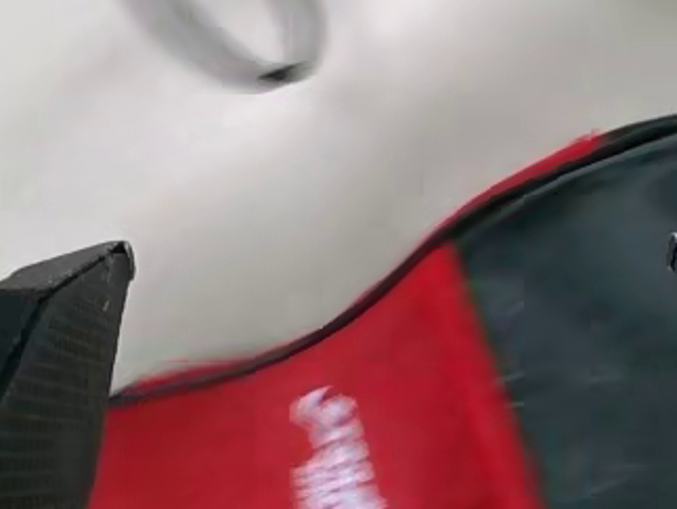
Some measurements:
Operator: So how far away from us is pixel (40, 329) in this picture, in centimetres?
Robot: 7.4 cm
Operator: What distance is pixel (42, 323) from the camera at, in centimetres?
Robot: 7.5 cm
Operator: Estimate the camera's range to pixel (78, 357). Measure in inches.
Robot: 3.3 in
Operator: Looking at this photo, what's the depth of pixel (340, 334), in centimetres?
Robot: 23.4 cm
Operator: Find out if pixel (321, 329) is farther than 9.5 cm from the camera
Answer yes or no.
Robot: yes
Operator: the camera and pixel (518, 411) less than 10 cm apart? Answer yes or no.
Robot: no
